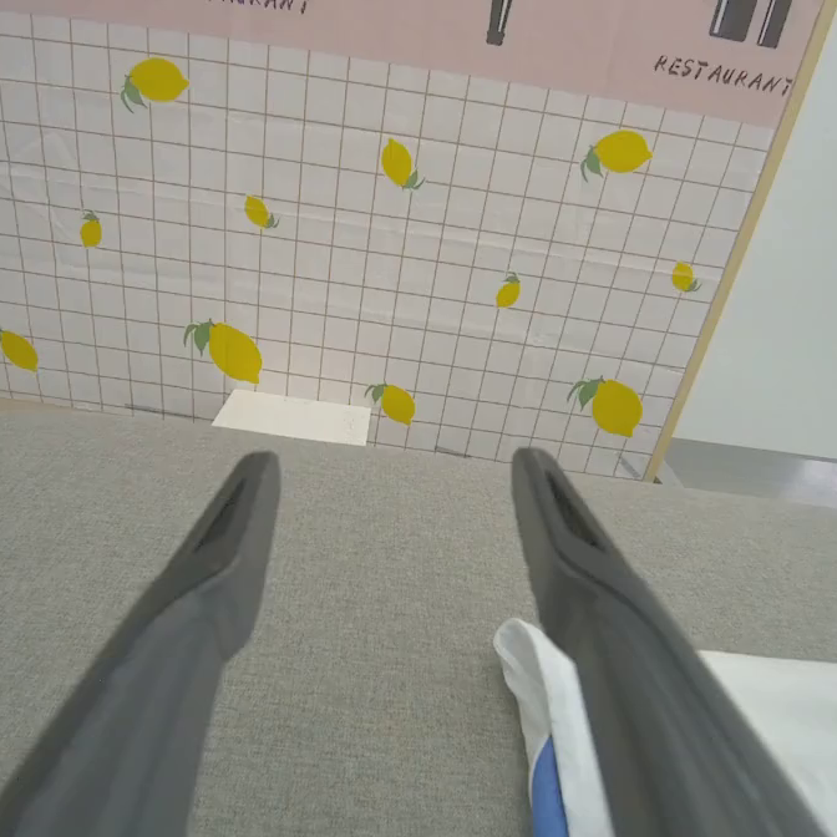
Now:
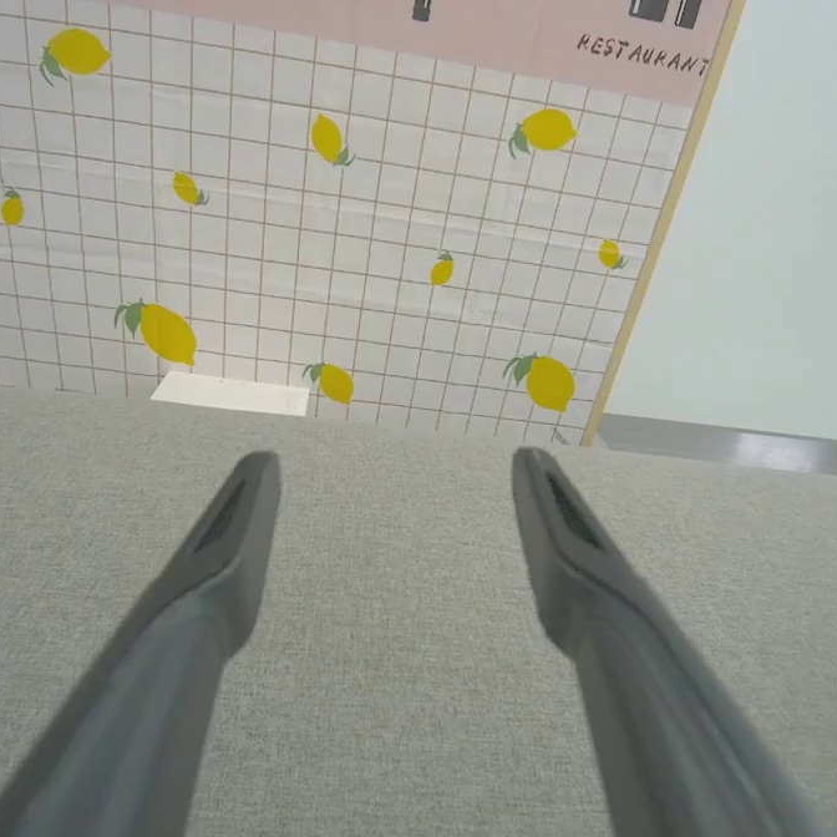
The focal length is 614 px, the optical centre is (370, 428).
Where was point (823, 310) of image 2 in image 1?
out of view
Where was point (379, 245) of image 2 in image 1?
[445, 268]
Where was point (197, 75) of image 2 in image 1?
[271, 101]
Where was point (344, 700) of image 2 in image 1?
[443, 761]
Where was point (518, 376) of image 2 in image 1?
[583, 400]
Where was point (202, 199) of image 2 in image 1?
[272, 222]
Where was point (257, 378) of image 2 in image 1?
[320, 397]
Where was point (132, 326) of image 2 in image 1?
[201, 345]
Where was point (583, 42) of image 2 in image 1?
[661, 63]
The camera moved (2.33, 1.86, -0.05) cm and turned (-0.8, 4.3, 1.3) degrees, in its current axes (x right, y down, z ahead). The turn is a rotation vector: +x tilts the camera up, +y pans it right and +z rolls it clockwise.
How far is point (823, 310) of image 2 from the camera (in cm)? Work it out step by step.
In image 1: out of view, so can't triangulate
Depth ≈ 110.4 cm
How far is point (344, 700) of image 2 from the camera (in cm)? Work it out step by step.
In image 1: (443, 761)
Lens distortion: small
Without the rotation = (443, 761) rotated by (0.8, -4.3, -1.3) degrees = (404, 747)
Parallax in x = 404 - 344 = 60 px
Pixels from centre = 404 - 370 = 34 px
Depth = (focal length * move right - pixels from centre * move ahead) / parallax = (614 * 2.33 - 34 * (-0.05)) / 60 = (1430.62 - (-1.7)) / 60 = 1432.32 / 60 = 23.9 cm
